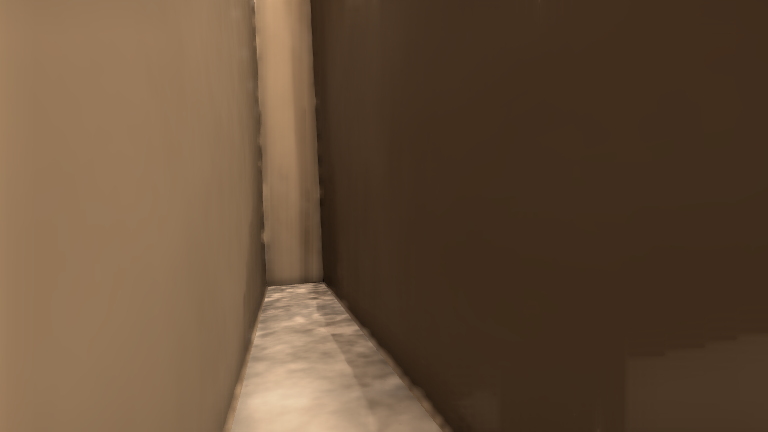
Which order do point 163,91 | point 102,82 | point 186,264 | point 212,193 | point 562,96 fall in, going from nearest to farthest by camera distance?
point 102,82
point 562,96
point 163,91
point 186,264
point 212,193

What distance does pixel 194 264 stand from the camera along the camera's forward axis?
224mm

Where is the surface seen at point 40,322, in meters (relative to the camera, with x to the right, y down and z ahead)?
(-0.071, 0.022, 0.081)

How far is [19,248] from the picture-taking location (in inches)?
2.98

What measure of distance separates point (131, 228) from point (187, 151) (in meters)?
0.098

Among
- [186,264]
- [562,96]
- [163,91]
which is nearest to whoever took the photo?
[562,96]

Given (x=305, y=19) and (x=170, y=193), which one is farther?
(x=305, y=19)

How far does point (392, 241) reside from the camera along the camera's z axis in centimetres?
40.8

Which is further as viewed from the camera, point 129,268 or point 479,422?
point 479,422

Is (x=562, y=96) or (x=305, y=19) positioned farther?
(x=305, y=19)

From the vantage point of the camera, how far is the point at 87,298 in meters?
0.101

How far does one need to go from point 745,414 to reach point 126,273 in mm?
179

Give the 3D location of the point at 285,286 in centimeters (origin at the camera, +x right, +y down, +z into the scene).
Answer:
(-27.2, 19.5, 108.0)

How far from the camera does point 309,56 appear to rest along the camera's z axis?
1.150 m

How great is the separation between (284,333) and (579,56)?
0.539 meters

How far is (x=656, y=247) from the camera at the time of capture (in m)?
0.120

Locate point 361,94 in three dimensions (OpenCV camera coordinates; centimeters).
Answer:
(-3.0, -16.3, 52.6)

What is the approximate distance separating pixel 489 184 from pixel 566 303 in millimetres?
78

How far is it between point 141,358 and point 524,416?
170mm

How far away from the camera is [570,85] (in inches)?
5.99

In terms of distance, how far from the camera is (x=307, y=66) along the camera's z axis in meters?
1.148

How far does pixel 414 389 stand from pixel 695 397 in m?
0.272

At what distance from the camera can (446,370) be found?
283mm
